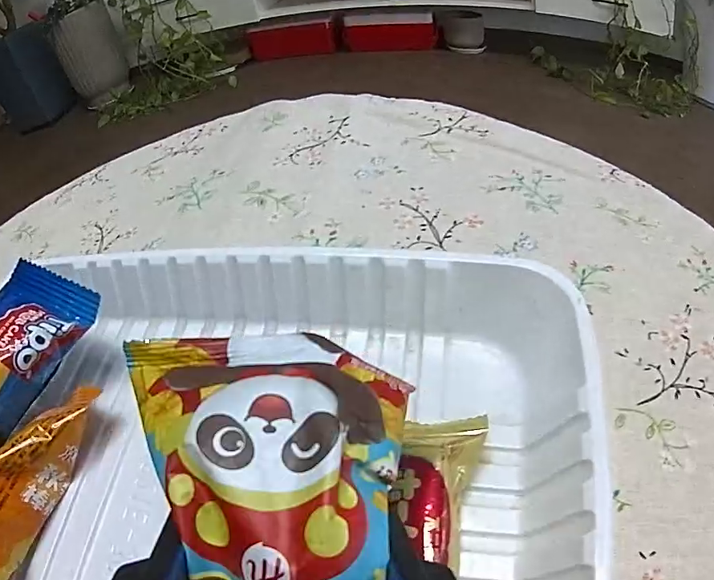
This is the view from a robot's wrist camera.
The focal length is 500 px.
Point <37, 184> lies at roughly 152.6 cm from the camera.
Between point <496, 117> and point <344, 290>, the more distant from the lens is point <496, 117>.
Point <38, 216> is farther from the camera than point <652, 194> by 6.8 cm.
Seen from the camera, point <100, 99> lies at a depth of 190.2 cm.
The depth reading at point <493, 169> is 27.3 cm.
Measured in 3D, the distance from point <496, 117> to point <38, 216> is 128.7 cm.
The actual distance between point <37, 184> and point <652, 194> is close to 187.7 cm.
